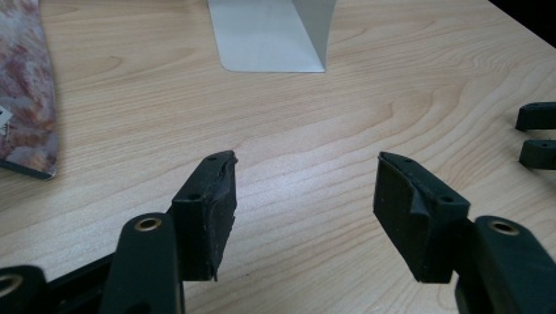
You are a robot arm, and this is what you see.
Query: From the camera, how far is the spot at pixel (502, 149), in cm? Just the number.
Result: 23
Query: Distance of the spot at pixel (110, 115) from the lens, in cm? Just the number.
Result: 17
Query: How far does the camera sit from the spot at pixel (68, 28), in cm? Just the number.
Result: 20
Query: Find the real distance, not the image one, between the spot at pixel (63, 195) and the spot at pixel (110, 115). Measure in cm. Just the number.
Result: 5
